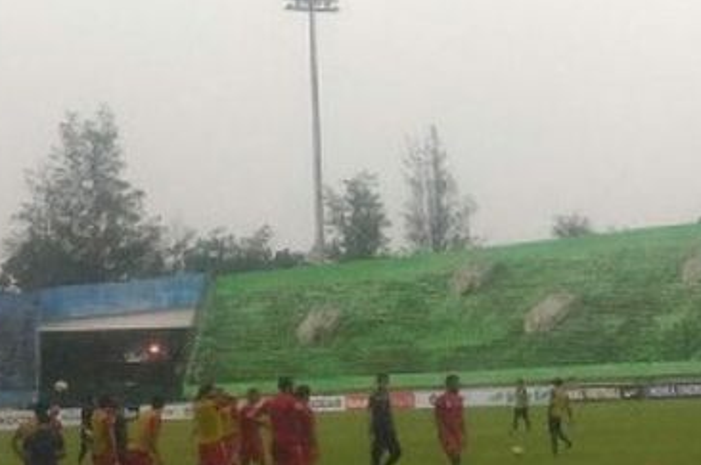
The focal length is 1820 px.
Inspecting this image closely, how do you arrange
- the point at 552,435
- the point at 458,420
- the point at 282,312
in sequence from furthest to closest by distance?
the point at 282,312, the point at 552,435, the point at 458,420

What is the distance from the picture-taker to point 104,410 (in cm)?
2462

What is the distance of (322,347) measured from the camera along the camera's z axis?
75810mm

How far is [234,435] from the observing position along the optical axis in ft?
82.5

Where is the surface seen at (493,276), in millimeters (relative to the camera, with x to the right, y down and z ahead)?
(5991, 1845, 76151)

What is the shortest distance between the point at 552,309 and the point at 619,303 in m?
2.84

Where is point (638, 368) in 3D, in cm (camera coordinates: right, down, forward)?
(1033, 487, 6460)

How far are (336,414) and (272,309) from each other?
20208 mm

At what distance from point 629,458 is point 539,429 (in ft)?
39.6

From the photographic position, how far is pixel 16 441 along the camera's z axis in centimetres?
2592

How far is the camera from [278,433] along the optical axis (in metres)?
23.1

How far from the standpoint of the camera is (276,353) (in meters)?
76.4

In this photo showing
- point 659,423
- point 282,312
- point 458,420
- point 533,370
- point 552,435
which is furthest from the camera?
point 282,312

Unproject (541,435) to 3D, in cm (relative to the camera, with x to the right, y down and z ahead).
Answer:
(413, 441, 3916)

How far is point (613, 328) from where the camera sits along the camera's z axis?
6819 centimetres

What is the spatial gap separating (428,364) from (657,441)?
37276 millimetres

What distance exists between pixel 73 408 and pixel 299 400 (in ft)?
162

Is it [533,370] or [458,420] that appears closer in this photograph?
[458,420]

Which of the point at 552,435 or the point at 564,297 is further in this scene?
the point at 564,297

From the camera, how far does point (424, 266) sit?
258 ft

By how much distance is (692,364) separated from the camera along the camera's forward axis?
208 feet

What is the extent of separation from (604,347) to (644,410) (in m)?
18.5

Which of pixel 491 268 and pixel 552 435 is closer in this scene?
pixel 552 435
